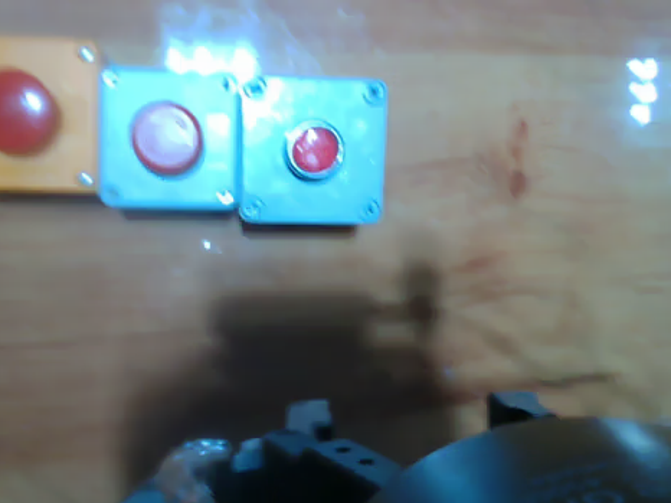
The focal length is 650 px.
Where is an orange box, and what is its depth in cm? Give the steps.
Location: (56, 167)
Opposite edges: (22, 190), (28, 37)
Size in pixels = sqrt((28 - 22)^2 + (190 - 37)^2) = 153 px
Real size ≈ 7.7 cm
Distance from the camera = focal length * real size / size in pixels = 650 * 7.7 / 153 = 32.7 cm
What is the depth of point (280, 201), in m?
0.331
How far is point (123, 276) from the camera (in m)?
0.413
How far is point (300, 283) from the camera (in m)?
0.425
